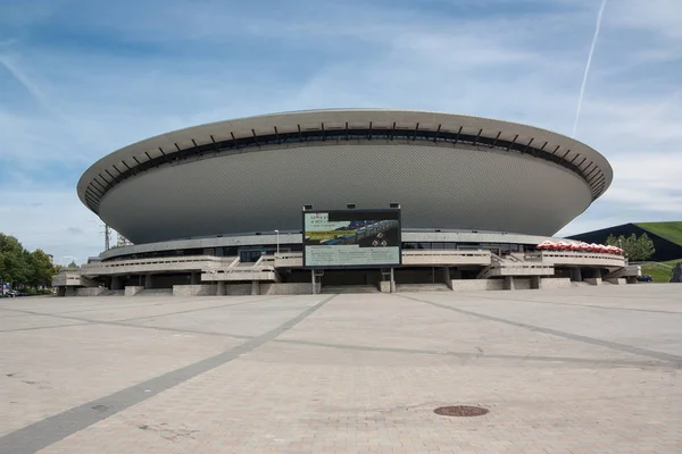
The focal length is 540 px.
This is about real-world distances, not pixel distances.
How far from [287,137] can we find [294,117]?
324 centimetres

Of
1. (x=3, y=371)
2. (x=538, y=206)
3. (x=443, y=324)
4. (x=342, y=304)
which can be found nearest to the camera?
(x=3, y=371)

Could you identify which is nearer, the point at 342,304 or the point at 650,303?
the point at 650,303

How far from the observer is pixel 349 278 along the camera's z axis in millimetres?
50125

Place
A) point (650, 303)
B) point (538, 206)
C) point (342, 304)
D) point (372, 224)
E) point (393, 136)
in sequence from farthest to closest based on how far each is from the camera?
point (538, 206) → point (393, 136) → point (372, 224) → point (342, 304) → point (650, 303)

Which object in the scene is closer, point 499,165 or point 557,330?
point 557,330

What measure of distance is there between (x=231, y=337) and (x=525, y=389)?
28.9 feet

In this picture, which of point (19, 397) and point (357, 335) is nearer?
point (19, 397)

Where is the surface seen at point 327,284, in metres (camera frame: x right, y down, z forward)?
(-1.21, 5.31, 49.66)

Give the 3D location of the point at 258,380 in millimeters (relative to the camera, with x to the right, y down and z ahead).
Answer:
(-1262, 2359, 8227)

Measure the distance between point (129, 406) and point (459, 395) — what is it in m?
4.19

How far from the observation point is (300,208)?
169ft

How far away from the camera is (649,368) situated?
8.57m

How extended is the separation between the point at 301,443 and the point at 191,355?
6516 millimetres

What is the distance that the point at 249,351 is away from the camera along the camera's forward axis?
457 inches

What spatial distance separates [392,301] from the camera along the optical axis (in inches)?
1173

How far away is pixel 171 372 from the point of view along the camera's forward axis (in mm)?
8953

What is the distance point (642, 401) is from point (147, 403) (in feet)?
19.9

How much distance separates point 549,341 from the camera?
12.1 m

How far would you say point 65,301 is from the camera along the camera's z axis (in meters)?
40.2

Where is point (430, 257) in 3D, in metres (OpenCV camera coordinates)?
(7.27, 2.46, 43.78)

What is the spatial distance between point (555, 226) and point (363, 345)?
59.9m

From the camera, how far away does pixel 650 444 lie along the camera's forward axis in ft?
15.7
